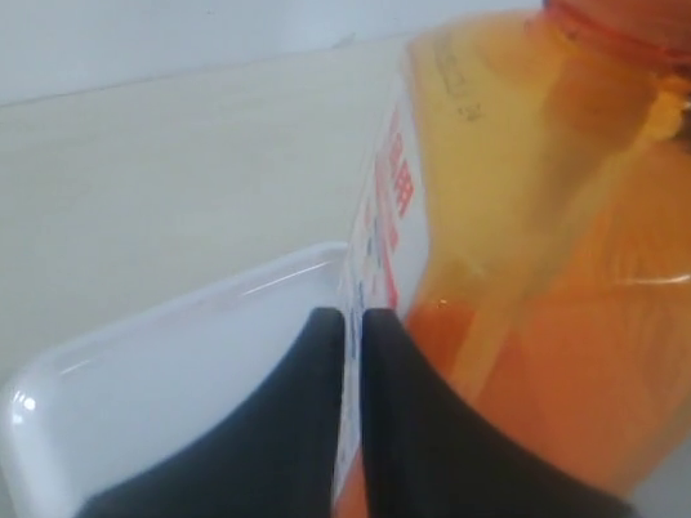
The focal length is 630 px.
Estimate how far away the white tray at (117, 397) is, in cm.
29.7
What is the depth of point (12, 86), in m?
0.424
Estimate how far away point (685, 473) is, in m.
0.293
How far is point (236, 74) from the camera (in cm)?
50.1
